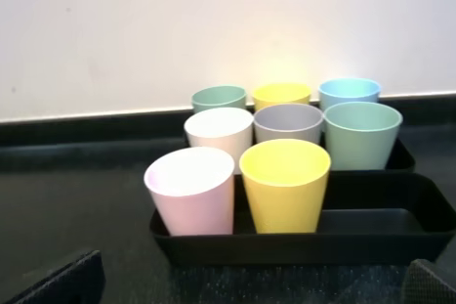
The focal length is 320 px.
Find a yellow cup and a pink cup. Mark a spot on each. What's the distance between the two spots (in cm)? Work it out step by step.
Yellow cup: at (284, 164), depth ≈ 33.7 cm
Pink cup: at (188, 176), depth ≈ 33.4 cm
Difference in the image plane ≈ 10.2 cm
Depth difference = 33.7 − 33.4 = 0.3 cm
Distance = √(difference in the image plane² + depth difference²) = √(10.2² + 0.3²) = 10.2 cm
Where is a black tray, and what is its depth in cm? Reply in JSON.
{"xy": [388, 224], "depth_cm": 34.5}
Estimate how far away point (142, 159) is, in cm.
52.0
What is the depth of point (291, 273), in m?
0.30
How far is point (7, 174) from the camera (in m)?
0.52
